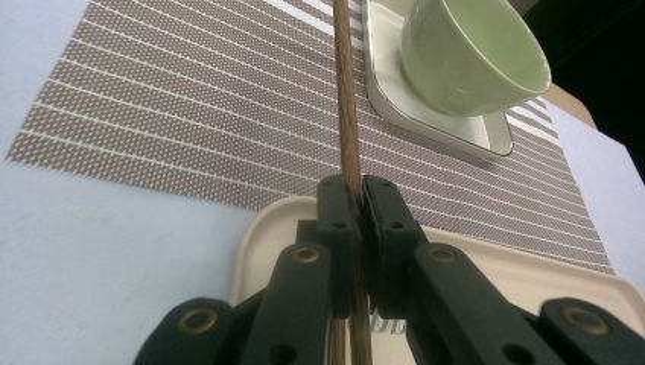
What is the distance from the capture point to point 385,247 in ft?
0.24

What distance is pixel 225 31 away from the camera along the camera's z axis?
19.7 centimetres

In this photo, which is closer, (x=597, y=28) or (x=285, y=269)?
(x=285, y=269)

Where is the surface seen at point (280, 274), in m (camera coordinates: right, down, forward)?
(-0.008, 0.017, 0.063)

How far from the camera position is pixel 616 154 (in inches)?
18.73

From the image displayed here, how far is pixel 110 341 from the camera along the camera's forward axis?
0.366 ft

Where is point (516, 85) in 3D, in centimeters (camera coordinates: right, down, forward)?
(12.2, -6.1, 20.8)

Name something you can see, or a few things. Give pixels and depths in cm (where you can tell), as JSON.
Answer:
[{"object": "striped placemat", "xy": [190, 98], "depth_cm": 16.7}, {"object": "white square saucer", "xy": [449, 126], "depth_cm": 27.1}, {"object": "green bowl", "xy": [472, 52], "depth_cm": 20.1}, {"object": "thin brown stick", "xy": [346, 98]}]

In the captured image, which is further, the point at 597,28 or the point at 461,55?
the point at 597,28

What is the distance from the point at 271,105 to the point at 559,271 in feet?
0.83

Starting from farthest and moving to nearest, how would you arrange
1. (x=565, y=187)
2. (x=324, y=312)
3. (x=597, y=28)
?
1. (x=597, y=28)
2. (x=565, y=187)
3. (x=324, y=312)

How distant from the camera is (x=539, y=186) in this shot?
12.51 inches

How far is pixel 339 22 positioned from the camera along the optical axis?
154 mm

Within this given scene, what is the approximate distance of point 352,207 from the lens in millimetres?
91

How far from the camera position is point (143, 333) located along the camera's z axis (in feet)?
0.38

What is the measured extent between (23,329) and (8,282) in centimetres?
1.6

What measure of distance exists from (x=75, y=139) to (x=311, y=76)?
0.14 m

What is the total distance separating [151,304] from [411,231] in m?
0.10
